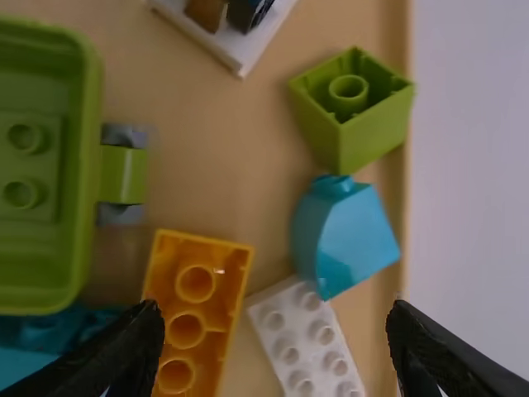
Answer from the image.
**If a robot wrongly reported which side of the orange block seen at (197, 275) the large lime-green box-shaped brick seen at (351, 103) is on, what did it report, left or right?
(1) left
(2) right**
1

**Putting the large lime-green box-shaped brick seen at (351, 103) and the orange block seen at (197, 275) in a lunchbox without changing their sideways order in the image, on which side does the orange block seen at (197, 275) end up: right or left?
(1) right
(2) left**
2

